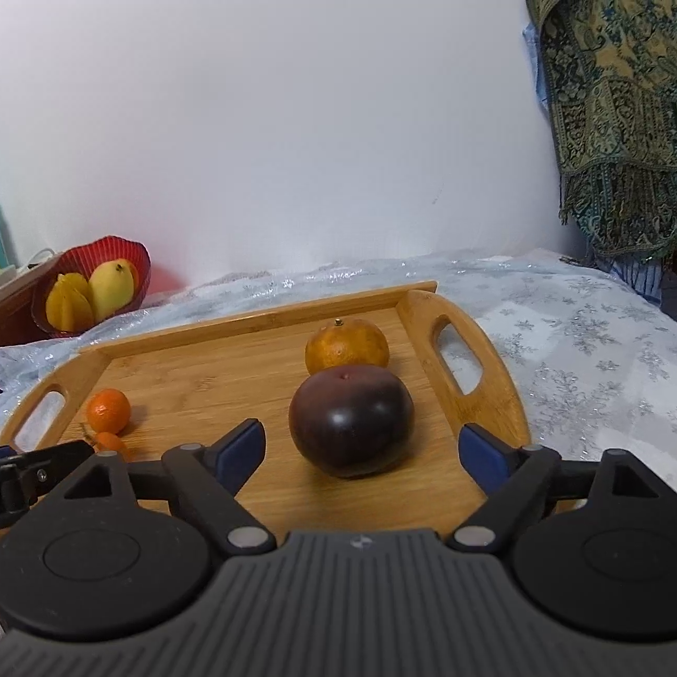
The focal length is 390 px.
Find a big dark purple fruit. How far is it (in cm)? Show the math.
Position in the image: (351, 414)
Endpoints: (289, 421), (413, 421)
Apparent span = 413 − 289 = 124 px
Actual span ≈ 6.1 cm
Depth = focal length × actual span / apparent span = 390 × 6.1 / 124 = 19.2 cm
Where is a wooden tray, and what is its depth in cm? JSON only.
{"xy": [192, 381], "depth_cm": 29.4}
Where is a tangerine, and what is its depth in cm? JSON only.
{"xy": [108, 408], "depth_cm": 22.8}
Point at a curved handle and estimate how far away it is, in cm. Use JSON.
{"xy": [493, 405], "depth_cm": 19.4}
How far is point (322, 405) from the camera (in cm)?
18.0
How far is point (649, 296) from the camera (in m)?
0.514
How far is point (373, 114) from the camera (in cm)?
54.9
